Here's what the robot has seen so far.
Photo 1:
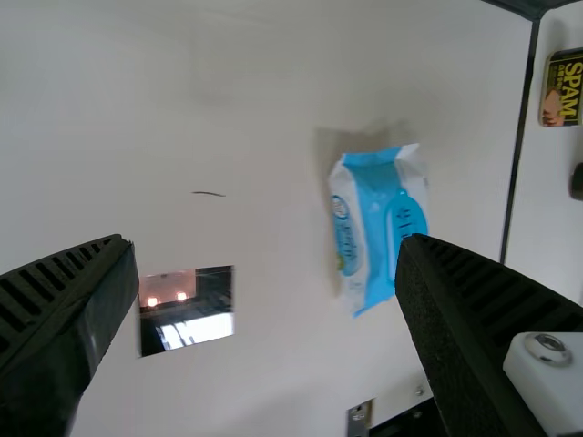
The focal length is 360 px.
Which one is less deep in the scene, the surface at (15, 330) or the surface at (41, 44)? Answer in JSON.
{"answer": "surface at (15, 330)"}
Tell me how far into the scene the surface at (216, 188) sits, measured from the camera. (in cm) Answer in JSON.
{"answer_cm": 25.6}
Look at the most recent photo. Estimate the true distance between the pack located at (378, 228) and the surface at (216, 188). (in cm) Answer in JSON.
{"answer_cm": 12.4}
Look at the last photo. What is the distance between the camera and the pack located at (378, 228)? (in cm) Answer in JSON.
{"answer_cm": 26.9}
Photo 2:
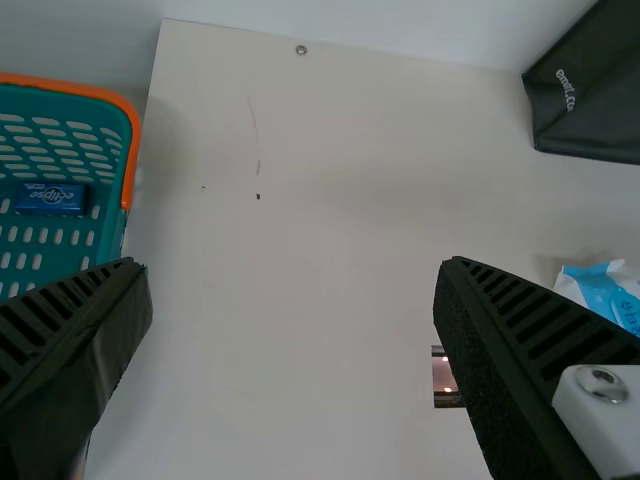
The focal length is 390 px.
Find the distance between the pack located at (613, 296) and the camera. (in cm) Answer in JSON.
{"answer_cm": 39.6}
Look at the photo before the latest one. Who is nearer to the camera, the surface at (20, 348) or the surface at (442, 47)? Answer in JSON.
{"answer": "surface at (20, 348)"}
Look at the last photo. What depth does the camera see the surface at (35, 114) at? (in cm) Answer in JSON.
{"answer_cm": 39.4}
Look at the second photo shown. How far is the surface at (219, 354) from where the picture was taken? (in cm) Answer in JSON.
{"answer_cm": 36.4}
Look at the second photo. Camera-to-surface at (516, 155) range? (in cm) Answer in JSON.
{"answer_cm": 50.4}
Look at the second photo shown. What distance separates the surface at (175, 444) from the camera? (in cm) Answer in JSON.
{"answer_cm": 33.5}
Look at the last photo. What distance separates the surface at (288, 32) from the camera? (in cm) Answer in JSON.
{"answer_cm": 48.7}
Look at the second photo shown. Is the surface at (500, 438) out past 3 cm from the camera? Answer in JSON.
{"answer": true}
